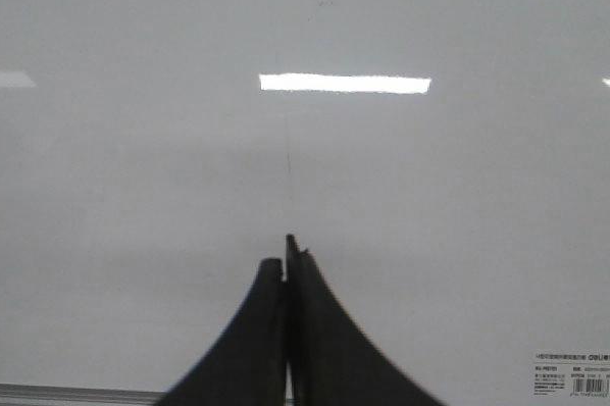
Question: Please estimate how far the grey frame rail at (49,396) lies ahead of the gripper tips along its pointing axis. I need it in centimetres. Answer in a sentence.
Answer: In the gripper's forward direction, the gap from the tips to the grey frame rail at (49,396) measures 15.4 centimetres.

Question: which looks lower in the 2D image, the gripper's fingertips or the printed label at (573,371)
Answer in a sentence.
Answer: The printed label at (573,371) is lower in the 2D image.

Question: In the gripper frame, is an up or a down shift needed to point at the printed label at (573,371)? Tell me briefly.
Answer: Shift down.

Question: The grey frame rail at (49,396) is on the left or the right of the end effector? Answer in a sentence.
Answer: To bring the tool in line with the grey frame rail at (49,396), nudge it left.

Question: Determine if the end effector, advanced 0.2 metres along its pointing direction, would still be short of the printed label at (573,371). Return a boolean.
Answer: False

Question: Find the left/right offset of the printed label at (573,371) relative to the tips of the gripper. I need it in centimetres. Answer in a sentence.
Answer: To be in line with the printed label at (573,371), the fingertips should slide 17.7 centimetres to the right.

